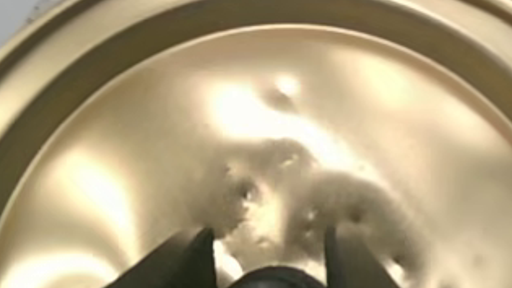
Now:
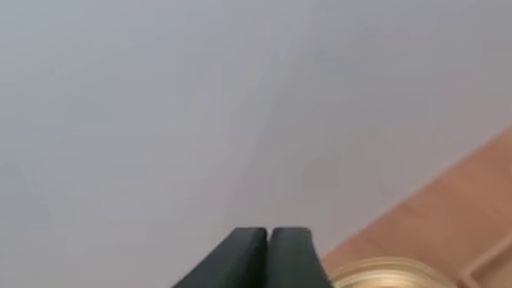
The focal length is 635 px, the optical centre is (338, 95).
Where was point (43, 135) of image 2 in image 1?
out of view
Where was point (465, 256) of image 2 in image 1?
out of view
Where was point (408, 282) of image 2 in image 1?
out of view
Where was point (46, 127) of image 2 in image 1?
out of view
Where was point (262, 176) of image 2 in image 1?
out of view
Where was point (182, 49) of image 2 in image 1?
out of view
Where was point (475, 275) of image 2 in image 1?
out of view
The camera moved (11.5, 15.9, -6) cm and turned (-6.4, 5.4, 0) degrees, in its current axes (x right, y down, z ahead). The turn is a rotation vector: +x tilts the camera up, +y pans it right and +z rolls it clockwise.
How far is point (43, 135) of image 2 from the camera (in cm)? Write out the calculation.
In image 1: out of view, so can't triangulate
Estimated depth ≈ 50.5 cm
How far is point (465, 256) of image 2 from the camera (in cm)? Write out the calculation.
In image 1: out of view, so can't triangulate
Estimated depth ≈ 58.3 cm
